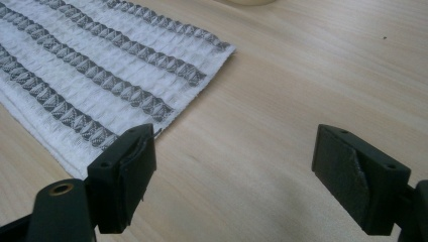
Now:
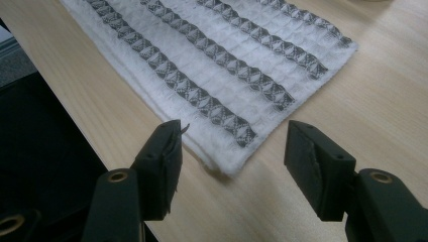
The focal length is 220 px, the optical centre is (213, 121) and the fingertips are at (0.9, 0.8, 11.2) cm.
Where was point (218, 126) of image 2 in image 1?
[97, 148]
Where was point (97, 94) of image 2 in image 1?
out of view
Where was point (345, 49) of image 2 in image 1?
[221, 54]
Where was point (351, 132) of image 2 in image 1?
[230, 130]
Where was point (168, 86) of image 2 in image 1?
[54, 118]
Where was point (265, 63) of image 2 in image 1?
[149, 79]
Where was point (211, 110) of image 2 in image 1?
[94, 133]
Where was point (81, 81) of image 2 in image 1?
out of view
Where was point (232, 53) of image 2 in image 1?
[118, 76]
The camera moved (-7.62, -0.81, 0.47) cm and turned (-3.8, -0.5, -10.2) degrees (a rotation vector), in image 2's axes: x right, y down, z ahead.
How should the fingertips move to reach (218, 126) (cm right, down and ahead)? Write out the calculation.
Same point in image 1: (97, 148)
Lens distortion: small
Without the rotation = (97, 148) rotated by (3.8, 0.5, 10.2) degrees = (98, 113)
Shift in x = 98 - 218 = -120 px
Pixels from centre = 98 - 213 = -115 px
Depth = (focal length * move right - pixels from centre * move ahead) / shift = (220 * (-7.62) - (-115) * 0.47) / (-120) = (-1676.4 - (-54.05)) / (-120) = -1622.35 / (-120) = 13.5 cm
Right of the camera = (x - centre x) * depth / focal length = (218 - 213) * 13.5 / 220 = 0.3 cm
Down from the camera = (y - centre y) * depth / focal length = (126 - 121) * 13.5 / 220 = 0.3 cm
Offset = (right, down, depth) - fingertips = (0.3, 0.3, 13.5) - (0.9, 0.8, 11.2) = (-0.6, -0.5, 2.3) cm
If I closed now, would that point be between the fingertips? no
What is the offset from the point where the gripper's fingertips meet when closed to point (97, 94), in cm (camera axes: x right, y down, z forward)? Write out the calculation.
Same point in image 1: out of view, so can't triangulate
Estimated depth ≈ 14.6 cm
Right of the camera = (x - centre x) * depth / focal length = (97 - 213) * 14.6 / 220 = -7.7 cm
Down from the camera = (y - centre y) * depth / focal length = (94 - 121) * 14.6 / 220 = -1.8 cm
Offset = (right, down, depth) - fingertips = (-7.7, -1.8, 14.6) - (0.9, 0.8, 11.2) = (-8.6, -2.6, 3.4) cm
If I closed now, would that point be between the fingertips? no
